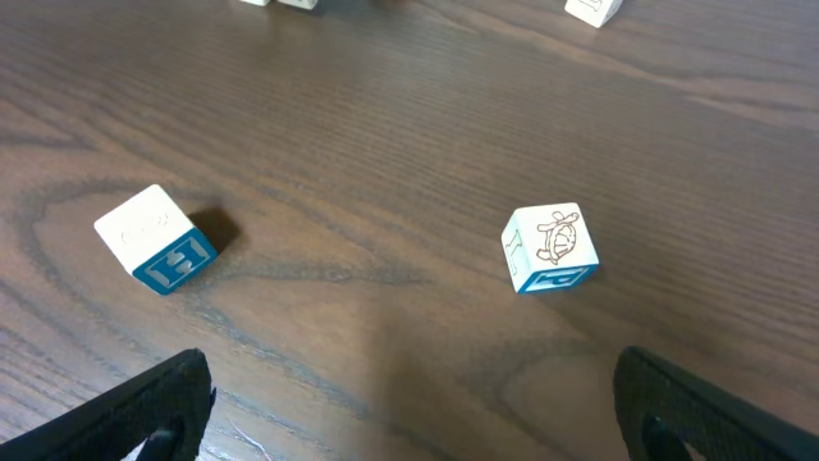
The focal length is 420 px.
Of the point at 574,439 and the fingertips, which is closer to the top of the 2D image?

the fingertips

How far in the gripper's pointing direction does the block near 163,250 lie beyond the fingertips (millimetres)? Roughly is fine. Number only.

76

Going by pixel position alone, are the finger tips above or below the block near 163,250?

below

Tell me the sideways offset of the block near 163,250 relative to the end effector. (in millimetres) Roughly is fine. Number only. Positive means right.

-98

